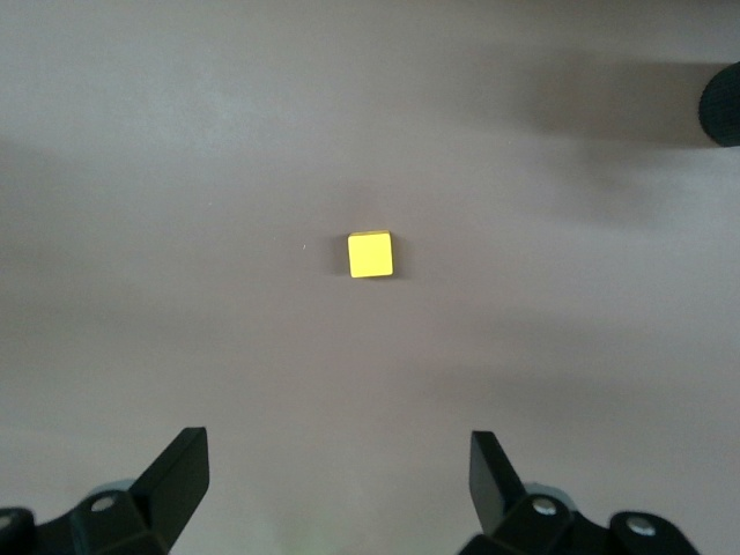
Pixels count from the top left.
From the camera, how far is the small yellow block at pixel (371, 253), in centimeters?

54.9 centimeters

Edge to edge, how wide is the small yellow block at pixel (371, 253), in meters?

0.051 meters

